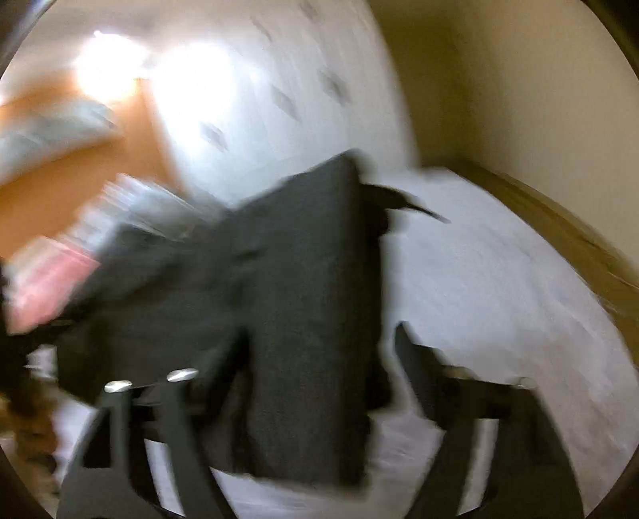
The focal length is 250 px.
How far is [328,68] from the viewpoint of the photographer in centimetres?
157.7

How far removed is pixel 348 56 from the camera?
1.483 metres

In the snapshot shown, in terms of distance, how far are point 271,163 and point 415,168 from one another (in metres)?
1.289

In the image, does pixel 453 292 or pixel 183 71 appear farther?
pixel 183 71

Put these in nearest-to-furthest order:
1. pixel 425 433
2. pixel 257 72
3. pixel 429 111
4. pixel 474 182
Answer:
pixel 425 433 < pixel 257 72 < pixel 474 182 < pixel 429 111

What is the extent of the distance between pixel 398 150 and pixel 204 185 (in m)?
1.996

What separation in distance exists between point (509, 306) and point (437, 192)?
0.793 metres

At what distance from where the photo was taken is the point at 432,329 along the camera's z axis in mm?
394

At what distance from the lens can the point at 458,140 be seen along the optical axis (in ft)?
10.075

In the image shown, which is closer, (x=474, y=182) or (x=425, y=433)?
(x=425, y=433)

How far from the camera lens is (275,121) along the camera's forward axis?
1913 mm

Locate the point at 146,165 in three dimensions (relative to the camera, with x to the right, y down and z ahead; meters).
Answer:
(-1.701, -0.939, 1.861)

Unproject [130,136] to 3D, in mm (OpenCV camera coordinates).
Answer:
(-1849, -1219, 1660)

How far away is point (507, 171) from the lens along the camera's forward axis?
6.785 ft

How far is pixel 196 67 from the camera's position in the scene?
1580 mm

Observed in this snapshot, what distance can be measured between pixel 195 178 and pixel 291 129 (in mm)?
1224

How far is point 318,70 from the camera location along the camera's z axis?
159.7cm
